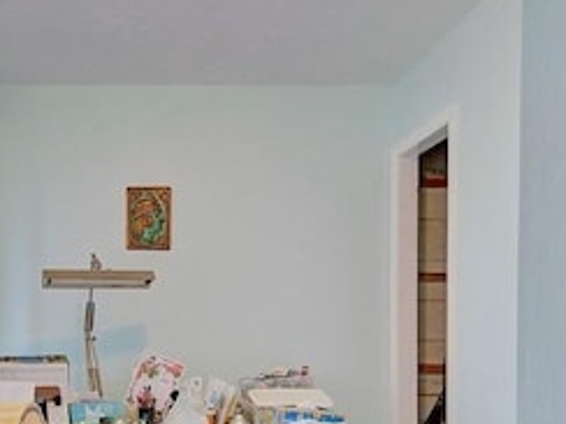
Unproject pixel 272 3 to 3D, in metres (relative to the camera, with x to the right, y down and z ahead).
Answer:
(-0.08, -0.75, 2.47)

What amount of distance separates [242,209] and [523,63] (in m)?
1.31

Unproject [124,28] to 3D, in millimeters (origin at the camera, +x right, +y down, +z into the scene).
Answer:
(-658, -728, 2538)

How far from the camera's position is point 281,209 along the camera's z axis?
3.21 m

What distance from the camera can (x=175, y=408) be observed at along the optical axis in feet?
8.10

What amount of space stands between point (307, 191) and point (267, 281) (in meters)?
0.50

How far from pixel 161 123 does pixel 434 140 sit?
4.14 feet

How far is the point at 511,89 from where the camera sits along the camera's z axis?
8.02 ft

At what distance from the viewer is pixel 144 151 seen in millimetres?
3083

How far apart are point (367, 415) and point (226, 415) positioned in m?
0.88

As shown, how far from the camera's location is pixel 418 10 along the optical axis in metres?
2.68

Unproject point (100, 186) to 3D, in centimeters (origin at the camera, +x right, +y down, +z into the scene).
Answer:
(-92, -13, 300)

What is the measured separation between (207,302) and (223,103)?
1.00m

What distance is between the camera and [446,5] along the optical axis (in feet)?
8.77

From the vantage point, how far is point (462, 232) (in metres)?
2.67

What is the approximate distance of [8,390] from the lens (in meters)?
2.11

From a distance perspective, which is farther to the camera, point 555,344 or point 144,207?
point 144,207

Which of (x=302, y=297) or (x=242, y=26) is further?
(x=302, y=297)

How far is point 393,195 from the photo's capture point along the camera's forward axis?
3276 millimetres

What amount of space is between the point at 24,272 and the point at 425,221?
201 centimetres
